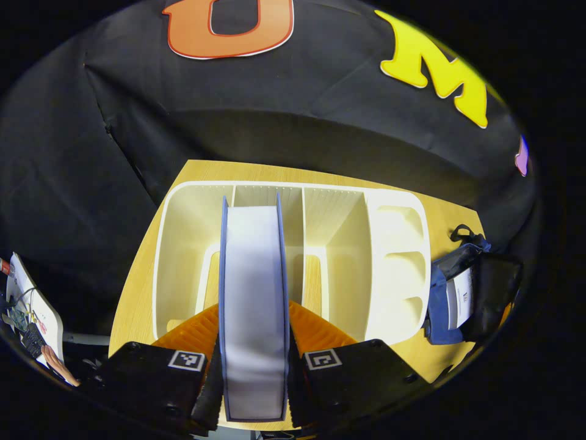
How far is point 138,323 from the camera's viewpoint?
0.232 meters

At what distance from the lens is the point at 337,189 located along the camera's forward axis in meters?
0.231

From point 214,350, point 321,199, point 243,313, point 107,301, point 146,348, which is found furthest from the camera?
point 107,301

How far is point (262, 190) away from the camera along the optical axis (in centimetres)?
21.8

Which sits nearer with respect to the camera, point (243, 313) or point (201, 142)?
point (243, 313)

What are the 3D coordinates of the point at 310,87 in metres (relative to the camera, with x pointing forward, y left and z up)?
(0.305, -0.054, 0.302)

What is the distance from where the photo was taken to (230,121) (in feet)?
1.231

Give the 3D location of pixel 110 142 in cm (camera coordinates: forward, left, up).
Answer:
(33.2, 52.1, 27.5)

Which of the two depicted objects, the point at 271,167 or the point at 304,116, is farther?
the point at 271,167

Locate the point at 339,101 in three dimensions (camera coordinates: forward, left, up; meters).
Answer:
(0.328, -0.114, 0.277)

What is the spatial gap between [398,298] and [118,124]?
75.9cm

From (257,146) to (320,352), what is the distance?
476mm

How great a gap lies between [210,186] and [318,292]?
0.909ft

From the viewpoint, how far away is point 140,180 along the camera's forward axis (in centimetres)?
51.6

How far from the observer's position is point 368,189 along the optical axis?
239mm

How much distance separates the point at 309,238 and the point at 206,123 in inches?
14.78

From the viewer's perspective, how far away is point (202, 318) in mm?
97

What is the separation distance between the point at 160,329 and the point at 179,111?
1.616ft

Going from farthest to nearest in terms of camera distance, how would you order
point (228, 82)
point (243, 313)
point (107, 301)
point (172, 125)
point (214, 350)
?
point (107, 301)
point (172, 125)
point (228, 82)
point (243, 313)
point (214, 350)

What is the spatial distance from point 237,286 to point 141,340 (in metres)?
0.342

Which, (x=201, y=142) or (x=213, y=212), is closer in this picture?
(x=213, y=212)

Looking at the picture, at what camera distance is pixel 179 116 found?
13.50 inches

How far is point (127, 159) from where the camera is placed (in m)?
0.428
